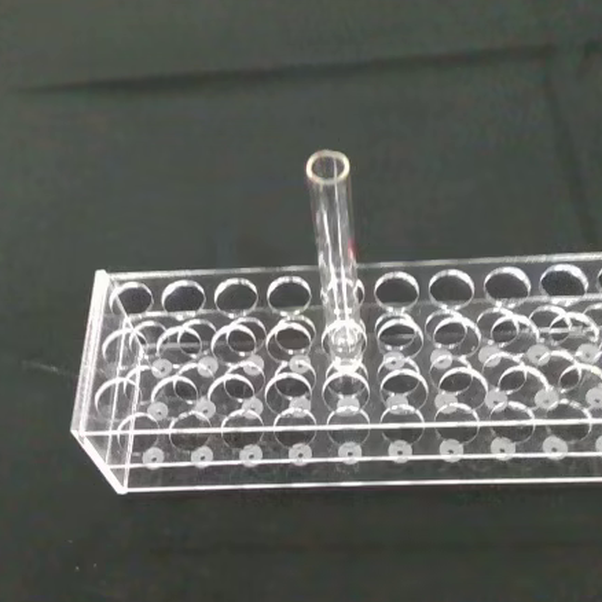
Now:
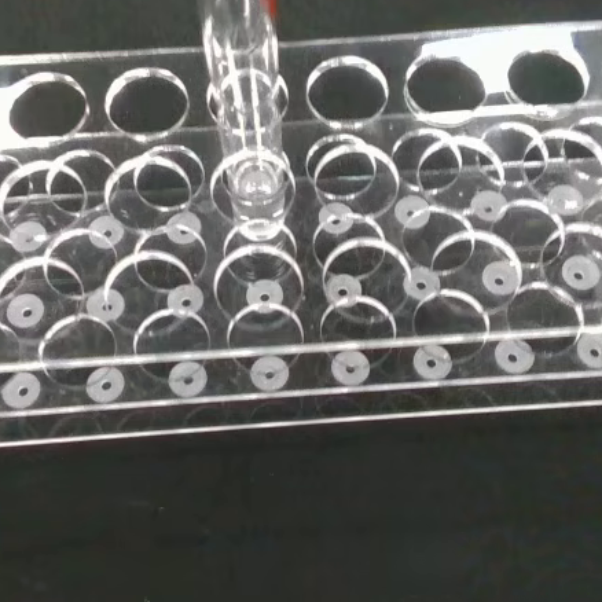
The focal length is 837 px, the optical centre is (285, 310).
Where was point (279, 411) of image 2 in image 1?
[356, 476]
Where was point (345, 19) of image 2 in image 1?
[402, 240]
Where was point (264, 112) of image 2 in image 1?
[350, 300]
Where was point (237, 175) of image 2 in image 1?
[333, 333]
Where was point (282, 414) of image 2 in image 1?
[357, 478]
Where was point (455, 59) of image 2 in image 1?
[457, 275]
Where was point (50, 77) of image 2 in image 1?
[237, 281]
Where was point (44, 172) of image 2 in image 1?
[226, 329]
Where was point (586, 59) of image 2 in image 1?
[529, 276]
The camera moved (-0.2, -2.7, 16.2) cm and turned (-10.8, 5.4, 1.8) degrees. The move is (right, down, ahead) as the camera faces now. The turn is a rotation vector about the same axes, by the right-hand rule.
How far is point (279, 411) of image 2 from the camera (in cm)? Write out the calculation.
In image 1: (356, 476)
Lens distortion: small
Corrected for the turn = (356, 476) rotated by (10.8, -5.4, -1.8) degrees = (279, 315)
Disparity in y = 315 − 411 = -96 px
Pixels from centre = 315 − 310 = 5 px
Depth = (focal length × move down − pixels from centre × move ahead) / disparity = (837 × (-2.7) − 5 × 16.2) / (-96) = (-2259.9 − 81) / (-96) = -2340.9 / (-96) = 24.4 cm
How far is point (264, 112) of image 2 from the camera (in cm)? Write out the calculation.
In image 1: (350, 300)
Lens distortion: small
Corrected for the turn = (350, 300) rotated by (10.8, -5.4, -1.8) degrees = (268, 139)
Disparity in y = 139 − 112 = 27 px
Pixels from centre = 139 − 310 = -171 px
Depth = (focal length × move down − pixels from centre × move ahead) / disparity = (837 × (-2.7) − (-171) × 16.2) / 27 = (-2259.9 − (-2770.2)) / 27 = 510.3 / 27 = 18.9 cm
